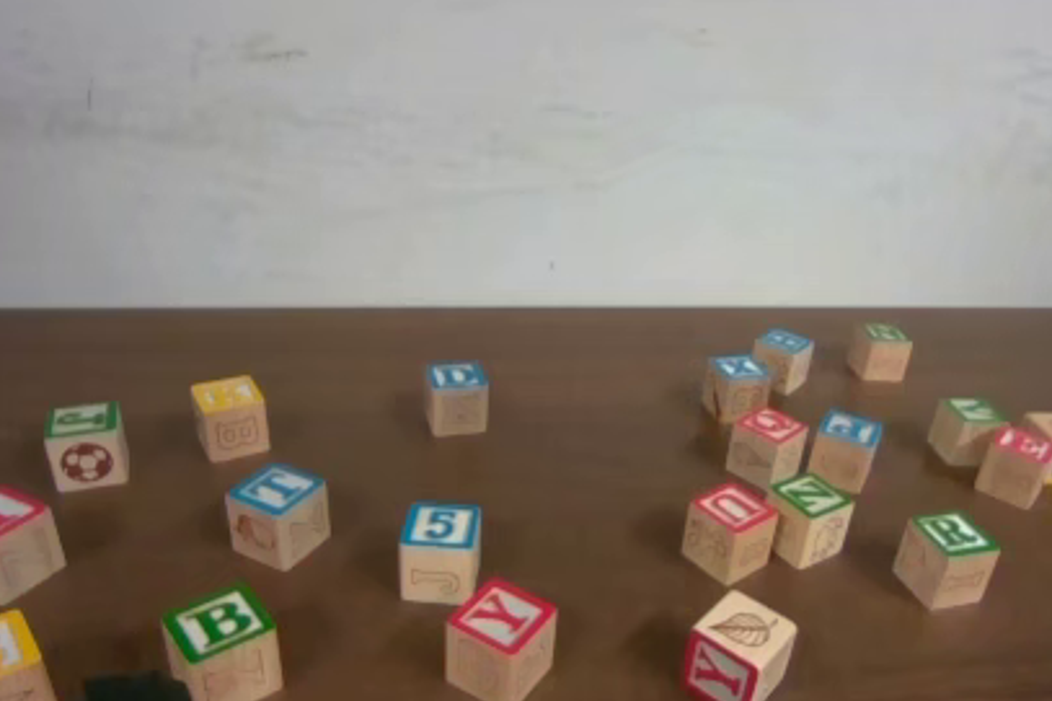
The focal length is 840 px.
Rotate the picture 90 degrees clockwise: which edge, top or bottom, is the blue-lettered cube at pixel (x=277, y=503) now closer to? top
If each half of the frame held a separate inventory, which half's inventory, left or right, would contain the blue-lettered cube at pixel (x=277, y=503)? left
